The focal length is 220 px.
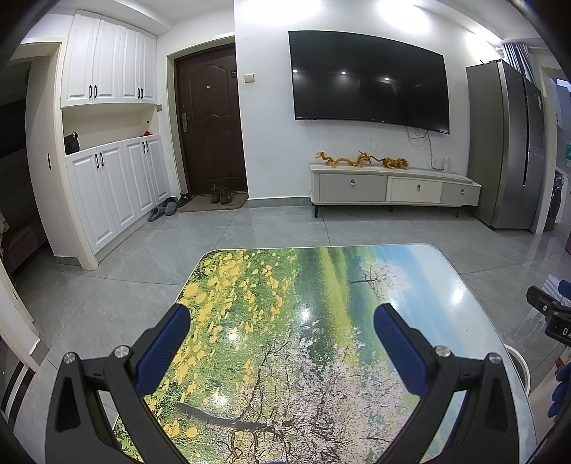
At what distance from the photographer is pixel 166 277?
1222 mm

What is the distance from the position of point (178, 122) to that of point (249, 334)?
2.882 metres

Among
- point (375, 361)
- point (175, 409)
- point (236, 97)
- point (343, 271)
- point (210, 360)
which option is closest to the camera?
point (175, 409)

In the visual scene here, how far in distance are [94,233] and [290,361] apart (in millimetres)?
1911

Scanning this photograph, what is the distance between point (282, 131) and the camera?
5.899ft

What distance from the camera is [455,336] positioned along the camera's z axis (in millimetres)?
241

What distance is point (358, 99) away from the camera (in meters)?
1.526

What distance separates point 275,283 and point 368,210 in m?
1.775

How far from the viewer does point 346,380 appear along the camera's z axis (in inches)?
8.96

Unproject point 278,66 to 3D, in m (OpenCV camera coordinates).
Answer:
(-0.036, -1.534, 1.491)

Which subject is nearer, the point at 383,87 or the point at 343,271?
the point at 343,271

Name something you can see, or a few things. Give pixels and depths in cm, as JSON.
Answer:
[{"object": "landscape-print table", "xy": [321, 271], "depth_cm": 43.3}]

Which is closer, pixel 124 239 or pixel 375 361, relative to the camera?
pixel 375 361

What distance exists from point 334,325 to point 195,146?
2.796m

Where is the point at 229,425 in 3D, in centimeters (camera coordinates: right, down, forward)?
(-6.2, 21.3, 18.1)

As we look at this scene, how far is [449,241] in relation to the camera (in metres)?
1.355

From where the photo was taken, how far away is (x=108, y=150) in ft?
4.505

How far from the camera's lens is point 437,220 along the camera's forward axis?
1.691 m
